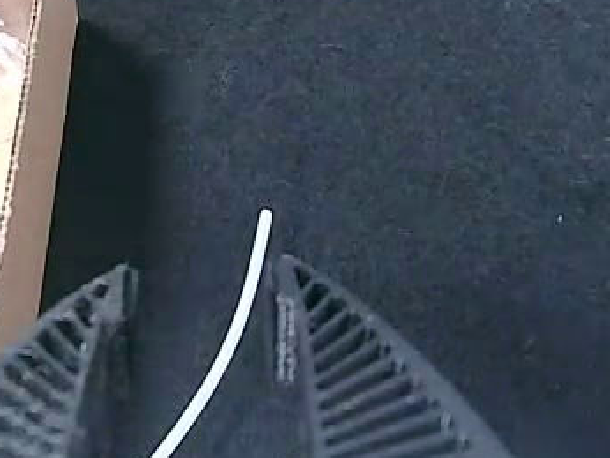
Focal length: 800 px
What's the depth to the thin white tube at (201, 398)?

19.9cm

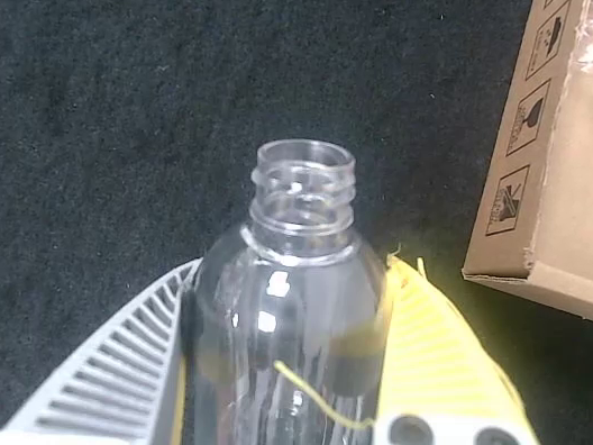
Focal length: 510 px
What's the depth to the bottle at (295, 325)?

10.1cm

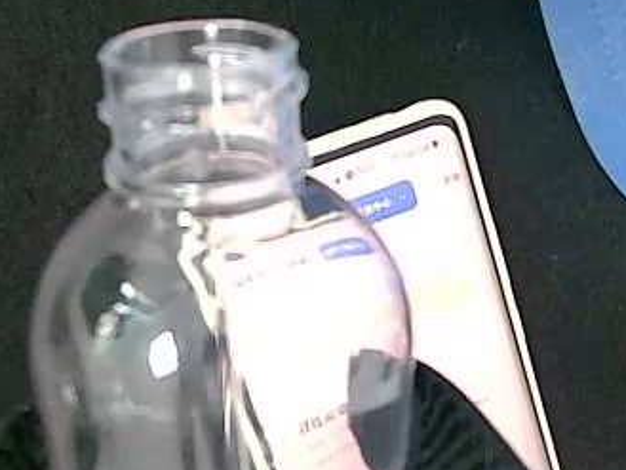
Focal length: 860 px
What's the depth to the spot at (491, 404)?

22.9cm

